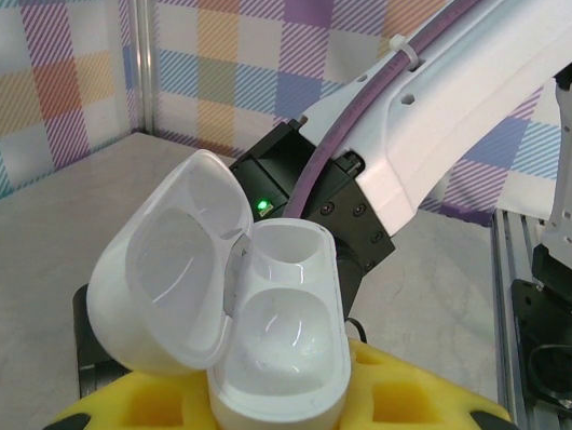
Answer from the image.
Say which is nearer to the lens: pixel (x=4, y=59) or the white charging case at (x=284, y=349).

The white charging case at (x=284, y=349) sits closer.

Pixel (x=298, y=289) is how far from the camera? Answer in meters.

Pixel (x=298, y=289) sits about 0.073 m away.

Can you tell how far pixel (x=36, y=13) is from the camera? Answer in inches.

It's about 24.7 in away.

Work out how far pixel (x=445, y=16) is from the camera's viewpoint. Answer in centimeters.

About 19.5 cm.

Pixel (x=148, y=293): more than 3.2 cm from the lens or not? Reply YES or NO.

YES

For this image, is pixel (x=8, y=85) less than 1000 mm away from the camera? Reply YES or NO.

YES

